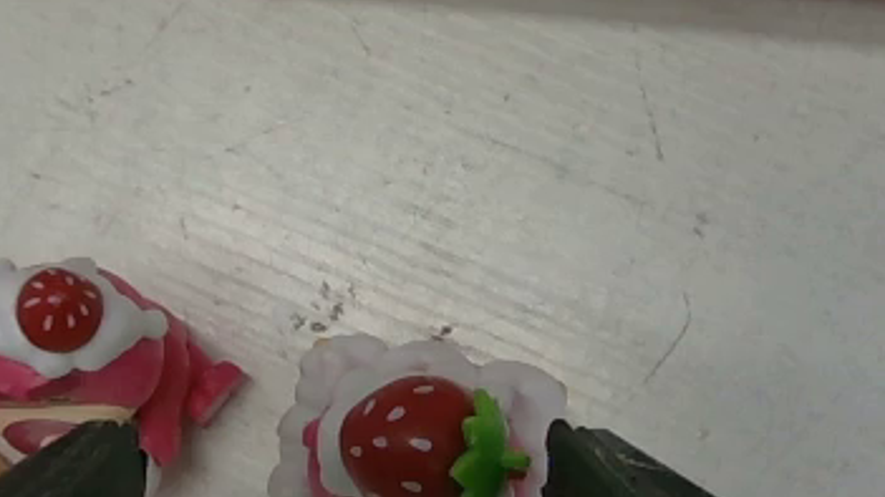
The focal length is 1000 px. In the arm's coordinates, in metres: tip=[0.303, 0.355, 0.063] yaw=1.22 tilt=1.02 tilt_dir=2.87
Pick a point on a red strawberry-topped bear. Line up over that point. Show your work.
Red strawberry-topped bear: at (422, 442)
Going straight down, the gripper lands at: (328, 407)
Gap right in the image ≈ 0.015 m
Gap up in the image ≈ -0.005 m
Image right, in the arm's axes = (cos(yaw), sin(yaw)) = (cos(1.22), sin(1.22)) = (0.344, 0.939)
Image up, in the arm's axes = (-sin(yaw), cos(yaw)) = (-0.939, 0.344)
Move = gap right · image right + gap up · image up = 0.015 · (0.344, 0.939) + (-0.005) · (-0.939, 0.344) = (0.010, 0.012) m
New position = tip + move = (0.303, 0.355) + (0.010, 0.012) = (0.313, 0.367) m
Length of the move = √(0.010² + 0.012²) = 0.016 m
Already lined up (within 0.02 m)? 0.016 < 0.02, so yes
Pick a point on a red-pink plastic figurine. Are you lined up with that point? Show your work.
Red-pink plastic figurine: at (59, 346)
Going straight down, the gripper lands at: (328, 407)
Gap right in the image ≈ -0.043 m
Gap up in the image ≈ 0.009 m
Image right, in the arm's axes = (cos(yaw), sin(yaw)) = (cos(1.22), sin(1.22)) = (0.344, 0.939)
Image up, in the arm's axes = (-sin(yaw), cos(yaw)) = (-0.939, 0.344)
Move = gap right · image right + gap up · image up = -0.043 · (0.344, 0.939) + 0.009 · (-0.939, 0.344) = (-0.023, -0.037) m
New position = tip + move = (0.303, 0.355) + (-0.023, -0.037) = (0.280, 0.318) m
Length of the move = √((-0.023)² + (-0.037)²) = 0.044 m
Lined up (within 0.02 m)? 0.044 ≥ 0.02, so no
